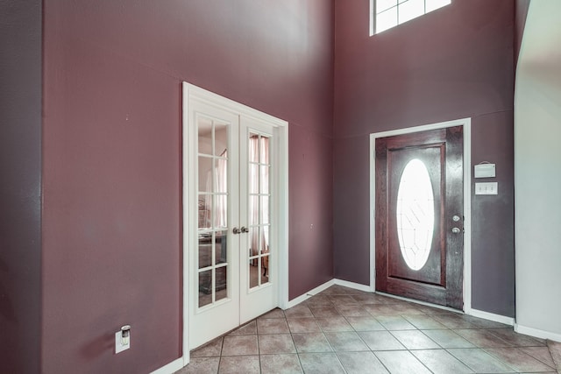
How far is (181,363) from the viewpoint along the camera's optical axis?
210 centimetres

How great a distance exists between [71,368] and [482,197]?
3.77 metres

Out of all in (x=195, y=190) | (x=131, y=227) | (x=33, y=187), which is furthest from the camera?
(x=195, y=190)

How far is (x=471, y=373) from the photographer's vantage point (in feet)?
6.64

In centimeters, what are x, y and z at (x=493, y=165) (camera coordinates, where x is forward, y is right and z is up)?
(288, 224, 23)

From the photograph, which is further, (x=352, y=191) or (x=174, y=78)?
(x=352, y=191)

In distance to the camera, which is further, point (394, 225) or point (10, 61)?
point (394, 225)

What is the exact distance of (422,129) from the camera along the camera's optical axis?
3.35m

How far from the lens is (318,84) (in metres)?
3.78

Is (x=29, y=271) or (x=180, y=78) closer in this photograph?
(x=29, y=271)

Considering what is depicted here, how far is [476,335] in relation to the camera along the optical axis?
2.58m

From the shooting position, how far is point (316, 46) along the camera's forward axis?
148 inches

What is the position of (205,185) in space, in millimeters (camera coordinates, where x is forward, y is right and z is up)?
(2465, -676, 16)

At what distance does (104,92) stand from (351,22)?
11.9ft

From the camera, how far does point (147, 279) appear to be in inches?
76.3

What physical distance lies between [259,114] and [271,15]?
1.13 meters

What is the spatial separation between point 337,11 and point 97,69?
12.1 feet

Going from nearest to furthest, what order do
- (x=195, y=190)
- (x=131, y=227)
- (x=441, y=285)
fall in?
(x=131, y=227)
(x=195, y=190)
(x=441, y=285)

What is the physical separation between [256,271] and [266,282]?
0.21 meters

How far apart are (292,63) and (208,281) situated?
2.62 meters

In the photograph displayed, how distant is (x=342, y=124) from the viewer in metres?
4.01

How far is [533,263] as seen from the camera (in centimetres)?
257

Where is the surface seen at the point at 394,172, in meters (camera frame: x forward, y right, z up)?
(3.55, 1.48, 0.19)
